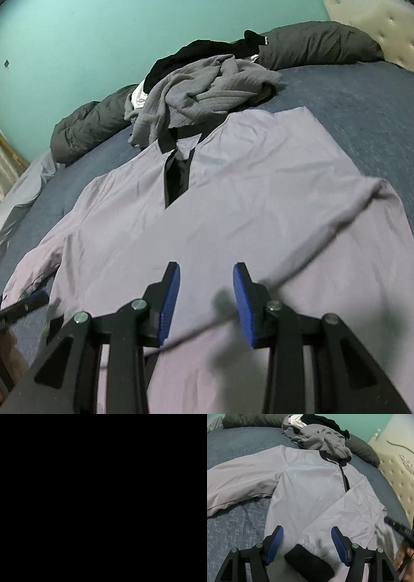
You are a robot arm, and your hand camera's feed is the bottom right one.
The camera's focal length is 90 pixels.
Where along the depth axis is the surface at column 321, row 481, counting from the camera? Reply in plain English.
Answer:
Approximately 27.4 cm.
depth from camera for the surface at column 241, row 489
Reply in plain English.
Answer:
Maybe 13.4 cm.
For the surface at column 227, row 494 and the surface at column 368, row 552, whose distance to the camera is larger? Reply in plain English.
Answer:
I'd go with the surface at column 227, row 494.
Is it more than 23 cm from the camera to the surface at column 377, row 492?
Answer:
Yes.
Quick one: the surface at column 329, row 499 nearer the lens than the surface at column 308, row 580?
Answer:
No.
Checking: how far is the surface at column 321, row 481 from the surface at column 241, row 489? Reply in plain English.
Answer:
The distance is about 21.2 cm.
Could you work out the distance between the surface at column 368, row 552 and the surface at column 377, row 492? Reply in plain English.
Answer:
Just about 57.6 cm.
